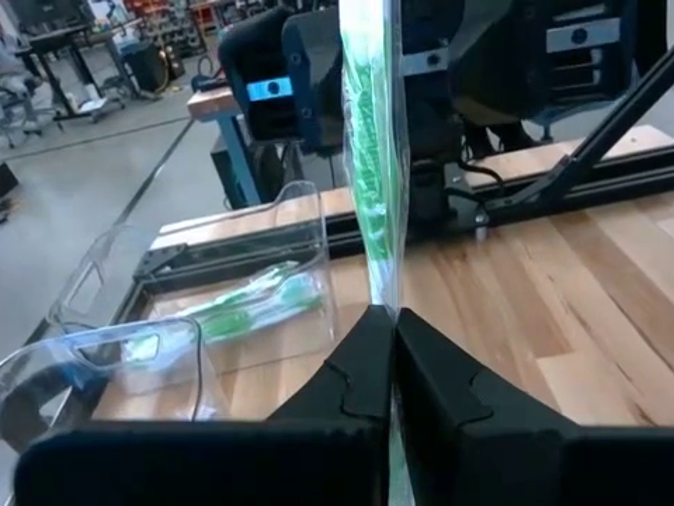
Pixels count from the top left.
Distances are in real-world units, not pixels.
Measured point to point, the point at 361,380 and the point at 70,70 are 624.2 cm apart.
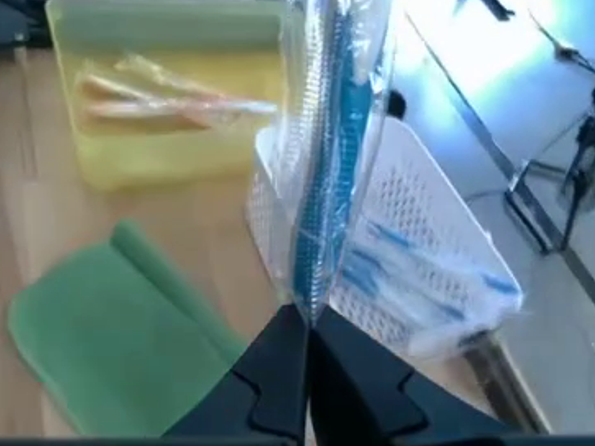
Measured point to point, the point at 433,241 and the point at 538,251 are 155.0 cm apart.
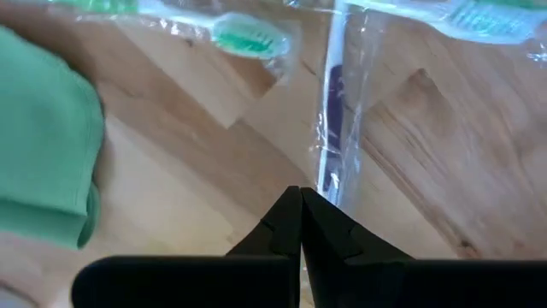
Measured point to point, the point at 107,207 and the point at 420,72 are 18.9 cm apart.
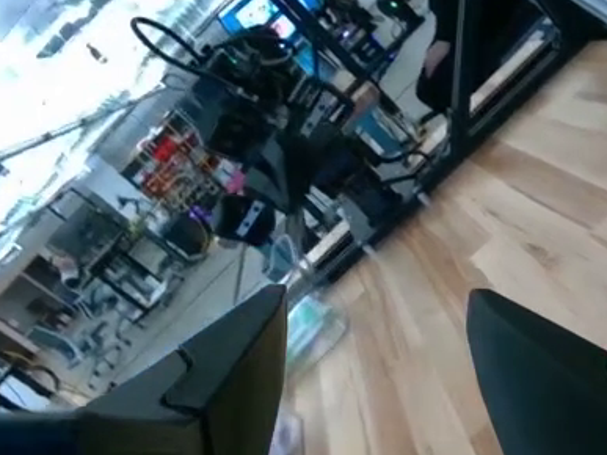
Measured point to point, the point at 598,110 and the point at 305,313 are 43.3 cm apart.
